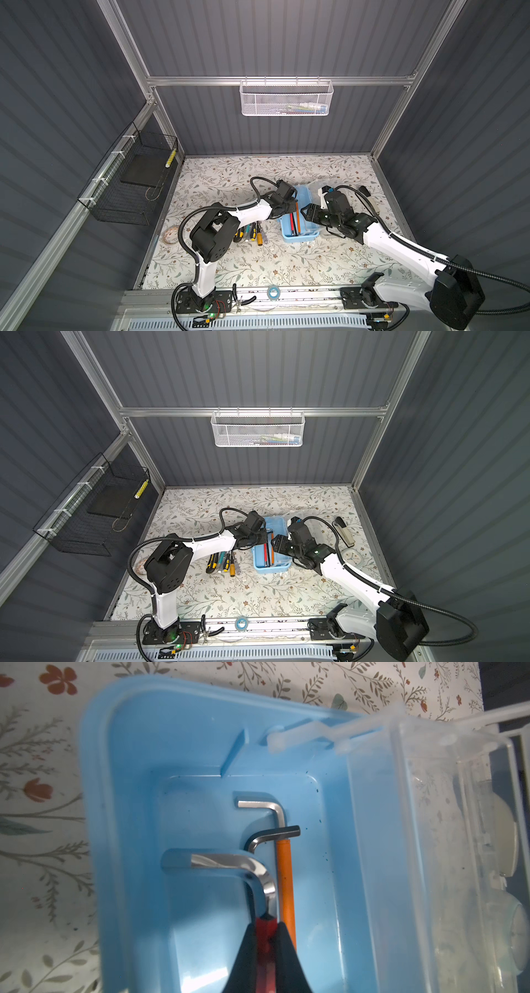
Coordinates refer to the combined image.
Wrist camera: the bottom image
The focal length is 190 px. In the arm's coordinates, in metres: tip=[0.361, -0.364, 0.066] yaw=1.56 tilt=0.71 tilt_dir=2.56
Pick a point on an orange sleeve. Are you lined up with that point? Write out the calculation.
Orange sleeve: at (285, 885)
Where the gripper would land if lowered vertically: (236, 909)
Gap right in the picture: about 0.037 m
Gap up in the picture: about 0.013 m
Picture right, in the arm's axes = (cos(yaw), sin(yaw)) = (cos(1.56), sin(1.56)) = (0.011, 1.000)
Picture up, in the arm's axes = (-sin(yaw), cos(yaw)) = (-1.000, 0.011)
Move = gap right * picture right + gap up * picture up = 0.037 * (0.011, 1.000) + 0.013 * (-1.000, 0.011) = (-0.013, 0.037) m
Target = tip + move = (0.361, -0.364) + (-0.013, 0.037) = (0.348, -0.327) m
Distance to move = sqrt((-0.013)^2 + 0.037^2) = 0.039 m
Lined up (within 0.02 m)? 0.039 >= 0.02, so no
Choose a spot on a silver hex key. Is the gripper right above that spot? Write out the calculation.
Silver hex key: at (266, 805)
Where the gripper would land if lowered vertically: (236, 909)
Gap right in the picture: about 0.020 m
Gap up in the picture: about 0.072 m
Picture right, in the arm's axes = (cos(yaw), sin(yaw)) = (cos(1.56), sin(1.56)) = (0.011, 1.000)
Picture up, in the arm's axes = (-sin(yaw), cos(yaw)) = (-1.000, 0.011)
Move = gap right * picture right + gap up * picture up = 0.020 * (0.011, 1.000) + 0.072 * (-1.000, 0.011) = (-0.072, 0.021) m
Target = tip + move = (0.361, -0.364) + (-0.072, 0.021) = (0.289, -0.343) m
Distance to move = sqrt((-0.072)^2 + 0.021^2) = 0.075 m
Lined up (within 0.02 m)? 0.075 >= 0.02, so no
